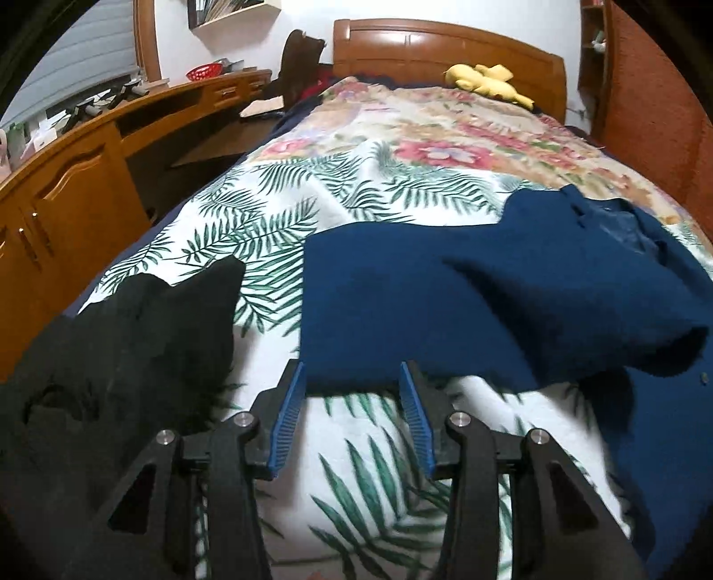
How far is the surface at <168, 105> from where the picture was taken?
Answer: 678 mm
i need the depth for the surface at <176, 144>
Answer: 792 mm
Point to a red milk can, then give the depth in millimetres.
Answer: This image doesn't seem to have a red milk can in it.
